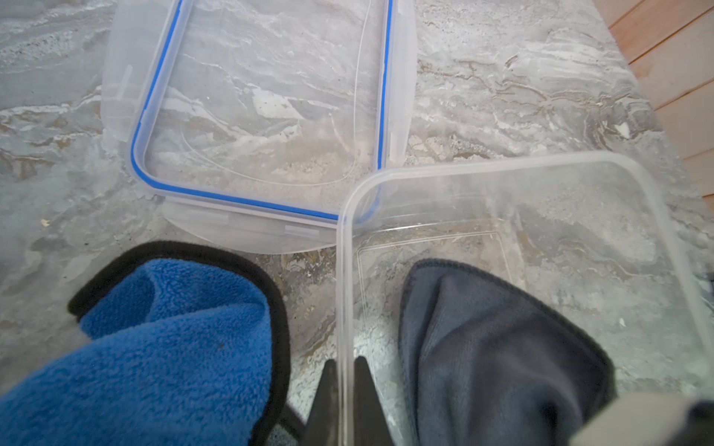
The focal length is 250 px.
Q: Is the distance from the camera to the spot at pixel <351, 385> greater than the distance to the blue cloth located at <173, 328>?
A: No.
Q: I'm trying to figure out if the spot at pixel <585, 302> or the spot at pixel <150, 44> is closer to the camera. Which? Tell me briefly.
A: I'd say the spot at pixel <150, 44>.
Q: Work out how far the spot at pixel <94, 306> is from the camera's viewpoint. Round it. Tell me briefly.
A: Roughly 11 cm from the viewpoint.
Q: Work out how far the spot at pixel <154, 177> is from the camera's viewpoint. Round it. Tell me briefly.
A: Depth: 14 cm.
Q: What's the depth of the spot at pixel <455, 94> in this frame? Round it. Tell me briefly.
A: About 22 cm from the camera.
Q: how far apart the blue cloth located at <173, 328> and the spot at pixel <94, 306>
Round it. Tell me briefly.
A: The distance is about 5 cm.
